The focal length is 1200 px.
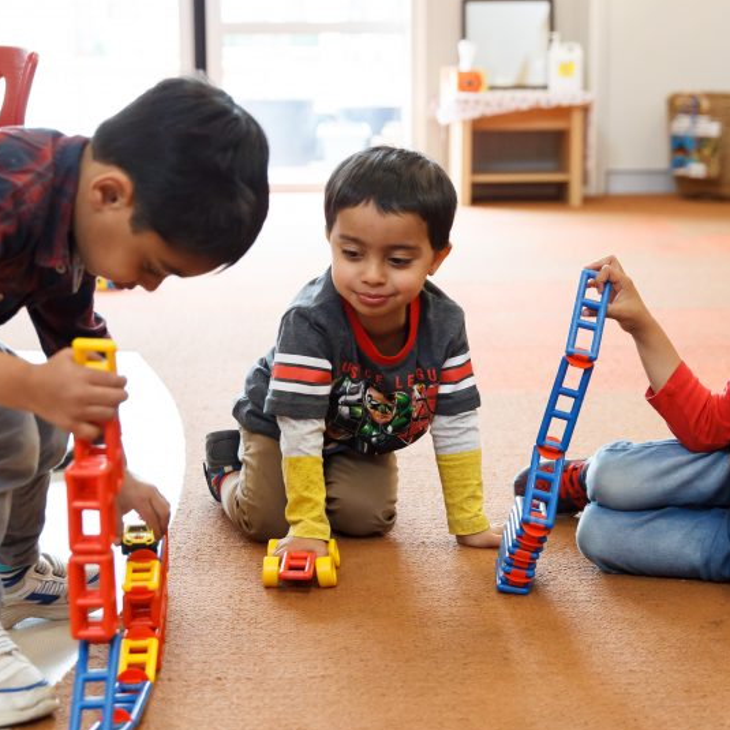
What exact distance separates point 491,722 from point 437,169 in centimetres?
60

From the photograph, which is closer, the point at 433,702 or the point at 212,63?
the point at 433,702

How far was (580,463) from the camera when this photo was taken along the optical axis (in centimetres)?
145

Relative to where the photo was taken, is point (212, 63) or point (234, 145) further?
point (212, 63)

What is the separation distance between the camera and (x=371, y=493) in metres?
1.38

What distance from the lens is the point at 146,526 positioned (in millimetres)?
1103

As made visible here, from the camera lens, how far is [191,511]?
4.82ft

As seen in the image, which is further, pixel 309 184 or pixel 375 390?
pixel 309 184

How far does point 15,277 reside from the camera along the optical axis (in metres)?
0.96

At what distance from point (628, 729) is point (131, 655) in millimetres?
415

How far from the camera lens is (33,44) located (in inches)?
199

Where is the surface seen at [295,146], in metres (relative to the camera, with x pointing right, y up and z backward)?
(-0.31, 0.96, -5.26)

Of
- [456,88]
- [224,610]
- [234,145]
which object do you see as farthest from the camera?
[456,88]

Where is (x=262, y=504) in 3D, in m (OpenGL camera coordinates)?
(-0.12, -0.16, -1.35)

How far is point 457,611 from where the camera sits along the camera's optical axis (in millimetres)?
1177

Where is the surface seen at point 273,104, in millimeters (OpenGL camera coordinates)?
(-396, 1128, -5188)

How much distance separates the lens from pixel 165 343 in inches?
94.3

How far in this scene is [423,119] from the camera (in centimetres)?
504

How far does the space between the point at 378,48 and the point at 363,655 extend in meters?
4.37

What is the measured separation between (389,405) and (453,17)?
3871 millimetres

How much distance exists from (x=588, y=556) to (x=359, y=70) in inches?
164

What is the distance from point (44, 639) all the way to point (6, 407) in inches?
11.0

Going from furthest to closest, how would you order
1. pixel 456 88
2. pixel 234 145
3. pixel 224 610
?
pixel 456 88
pixel 224 610
pixel 234 145
